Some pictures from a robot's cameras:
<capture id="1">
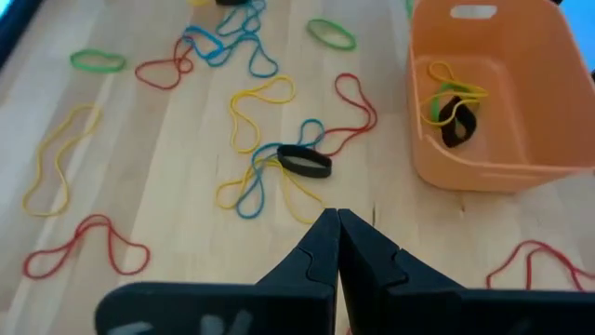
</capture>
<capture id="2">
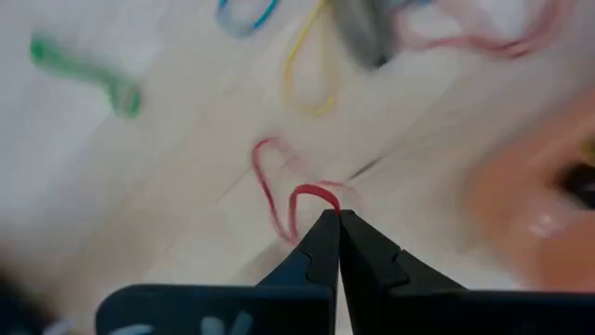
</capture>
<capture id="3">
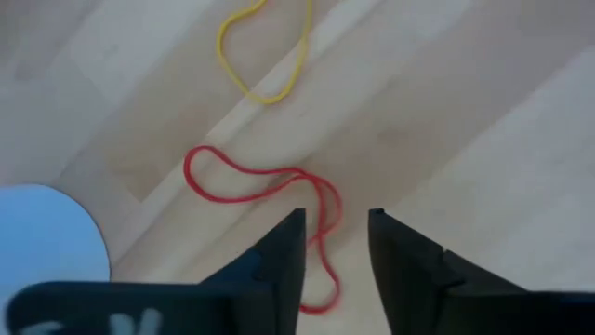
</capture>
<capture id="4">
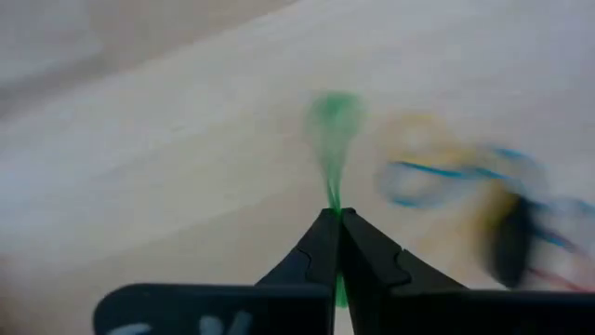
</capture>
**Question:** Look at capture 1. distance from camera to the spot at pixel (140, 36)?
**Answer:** 16.4 inches.

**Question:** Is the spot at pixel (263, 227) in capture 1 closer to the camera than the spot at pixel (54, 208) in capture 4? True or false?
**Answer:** False.

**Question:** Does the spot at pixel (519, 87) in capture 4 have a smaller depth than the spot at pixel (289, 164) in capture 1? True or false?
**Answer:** True.

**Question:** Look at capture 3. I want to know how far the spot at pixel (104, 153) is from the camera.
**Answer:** 6.8 inches.

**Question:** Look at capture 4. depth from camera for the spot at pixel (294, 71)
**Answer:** 6.5 inches.

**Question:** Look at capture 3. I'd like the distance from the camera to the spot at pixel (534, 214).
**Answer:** 5.7 inches.

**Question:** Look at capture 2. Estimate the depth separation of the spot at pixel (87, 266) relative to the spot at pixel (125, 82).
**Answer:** 1.3 inches.

